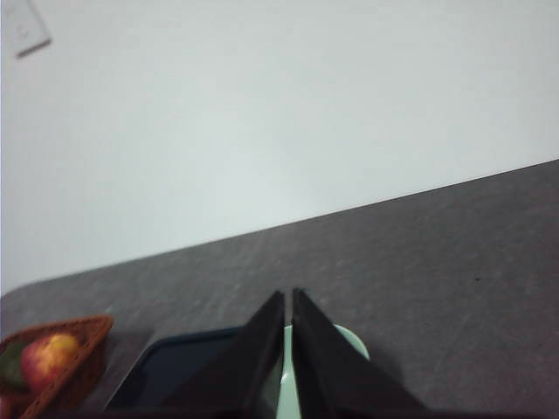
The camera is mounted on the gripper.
As for the point at column 539, row 318 and the point at column 388, row 218, the farther away is the point at column 388, row 218.
Looking through the camera, the point at column 68, row 256 is about 92.1 cm away.
The distance from the camera to the point at column 398, row 161 is 71.4 cm.
Of the point at column 40, row 87 and the point at column 532, row 347, the camera is closer to the point at column 532, row 347.
The point at column 265, row 166 lies at roughly 75.7 cm from the camera.
Measured point to point, the point at column 532, row 347 and the point at column 539, row 318 are 4.0 cm apart.
